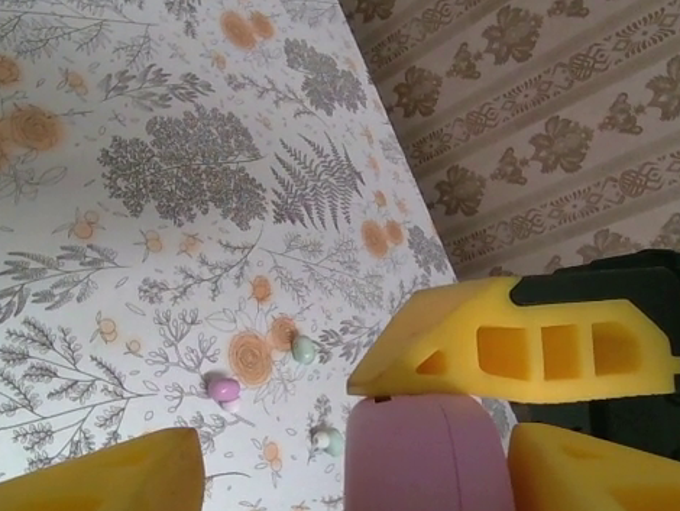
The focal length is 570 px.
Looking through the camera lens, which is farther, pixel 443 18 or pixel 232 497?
pixel 443 18

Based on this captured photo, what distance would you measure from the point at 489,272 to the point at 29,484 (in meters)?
0.691

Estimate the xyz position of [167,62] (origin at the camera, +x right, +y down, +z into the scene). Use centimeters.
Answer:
(-13.6, -15.1, 43.9)

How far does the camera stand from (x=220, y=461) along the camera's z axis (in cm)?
35.9

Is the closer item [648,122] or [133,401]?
[133,401]

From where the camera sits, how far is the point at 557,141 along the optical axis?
644 millimetres

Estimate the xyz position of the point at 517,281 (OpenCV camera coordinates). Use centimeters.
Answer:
(3.6, 0.5, 11.5)

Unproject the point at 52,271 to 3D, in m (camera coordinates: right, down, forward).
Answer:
(-0.162, 0.009, 0.318)

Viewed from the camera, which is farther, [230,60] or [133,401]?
[230,60]

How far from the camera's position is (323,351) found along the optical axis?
1.523 feet

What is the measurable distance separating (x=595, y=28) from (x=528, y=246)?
0.256m

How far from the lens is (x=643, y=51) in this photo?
0.579 metres

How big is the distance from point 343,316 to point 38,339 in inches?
10.14

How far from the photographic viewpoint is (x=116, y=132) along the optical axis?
1.253 ft

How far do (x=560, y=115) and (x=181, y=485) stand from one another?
0.644 meters

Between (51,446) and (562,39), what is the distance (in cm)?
61.8

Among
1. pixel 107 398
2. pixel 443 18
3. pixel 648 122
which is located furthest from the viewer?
pixel 443 18

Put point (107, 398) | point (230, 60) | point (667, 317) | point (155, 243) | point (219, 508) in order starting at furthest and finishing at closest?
point (230, 60)
point (155, 243)
point (219, 508)
point (107, 398)
point (667, 317)

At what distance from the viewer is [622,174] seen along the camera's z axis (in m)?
0.613

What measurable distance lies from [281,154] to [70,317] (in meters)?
0.250

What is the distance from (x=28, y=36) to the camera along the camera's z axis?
0.354 metres

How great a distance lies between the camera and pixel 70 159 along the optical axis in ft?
1.145

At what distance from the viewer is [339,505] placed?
421mm
